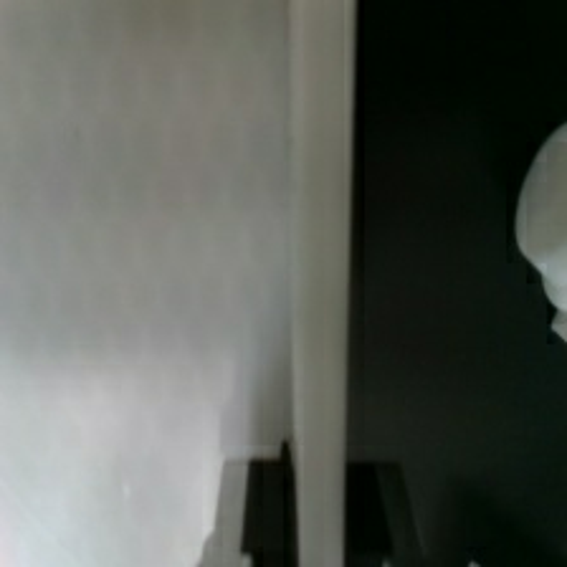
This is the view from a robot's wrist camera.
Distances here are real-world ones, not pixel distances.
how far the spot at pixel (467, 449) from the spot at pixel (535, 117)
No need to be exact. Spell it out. six centimetres
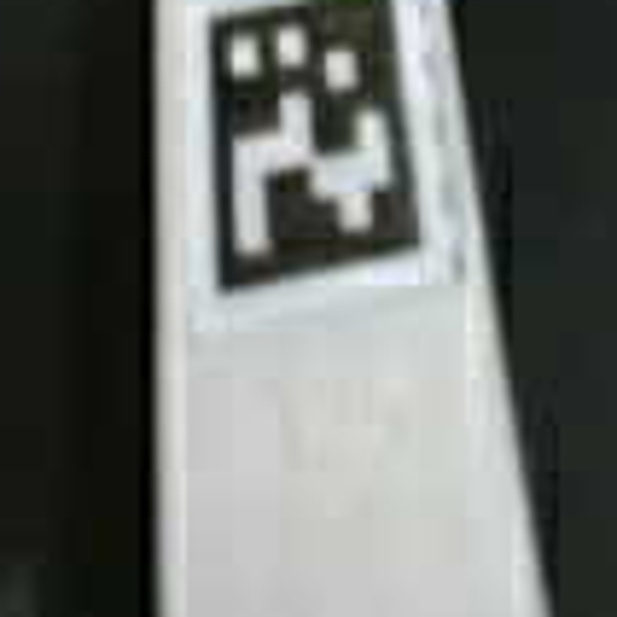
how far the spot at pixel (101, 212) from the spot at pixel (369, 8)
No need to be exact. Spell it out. five centimetres
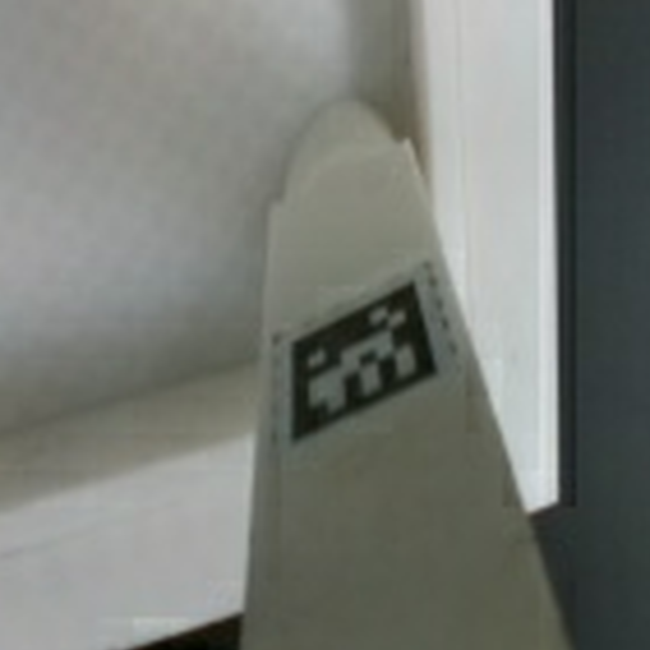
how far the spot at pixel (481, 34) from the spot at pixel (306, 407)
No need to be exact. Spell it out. eight centimetres
